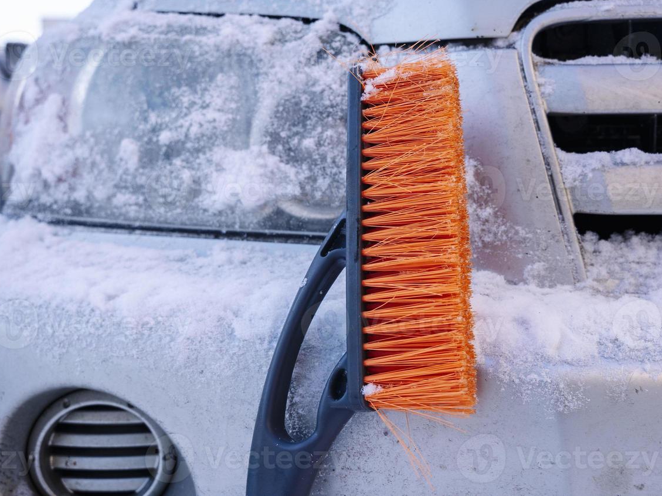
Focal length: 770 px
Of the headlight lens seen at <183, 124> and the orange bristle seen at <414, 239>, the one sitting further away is the headlight lens.
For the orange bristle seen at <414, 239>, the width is 82 millimeters.
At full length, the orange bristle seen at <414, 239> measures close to 287 millimeters.
